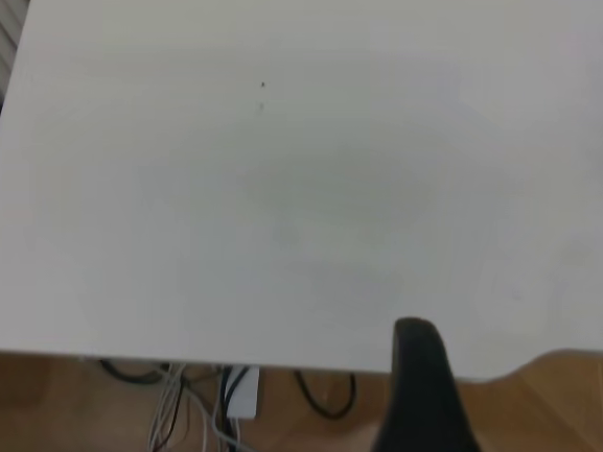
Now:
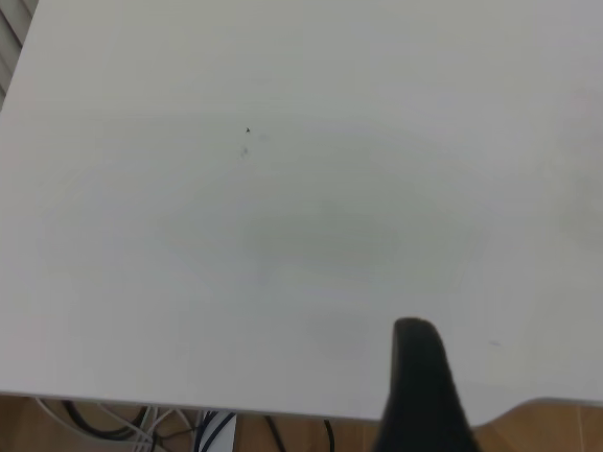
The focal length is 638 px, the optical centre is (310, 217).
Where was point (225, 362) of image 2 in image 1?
[247, 319]
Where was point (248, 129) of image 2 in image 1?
[262, 85]
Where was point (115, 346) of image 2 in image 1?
[140, 305]
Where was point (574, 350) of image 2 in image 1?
[593, 301]
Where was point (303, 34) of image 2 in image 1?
out of view
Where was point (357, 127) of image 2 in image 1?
[374, 80]
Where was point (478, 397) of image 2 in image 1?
[496, 349]
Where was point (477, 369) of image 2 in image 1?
[495, 321]
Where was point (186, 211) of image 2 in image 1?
[203, 170]
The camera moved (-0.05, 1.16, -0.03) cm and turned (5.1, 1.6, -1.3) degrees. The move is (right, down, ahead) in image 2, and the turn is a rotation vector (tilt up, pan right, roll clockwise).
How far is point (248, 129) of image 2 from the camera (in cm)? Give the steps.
Same point in image 1: (262, 85)
Lens distortion: small
Corrected for the turn = (262, 85) rotated by (-5.1, -1.6, 1.3) degrees = (247, 142)
Parallax in y = 142 - 129 = 13 px
Pixels from centre = 142 - 217 = -75 px
Depth = (focal length × move down - pixels from centre × move ahead) / parallax = (638 × 1.16 - (-75) × (-0.03)) / 13 = (740.08 - 2.25) / 13 = 737.83 / 13 = 56.8 cm
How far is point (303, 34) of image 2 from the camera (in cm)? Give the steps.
Same point in image 1: out of view, so can't triangulate
Depth by eye ≈ 60.7 cm
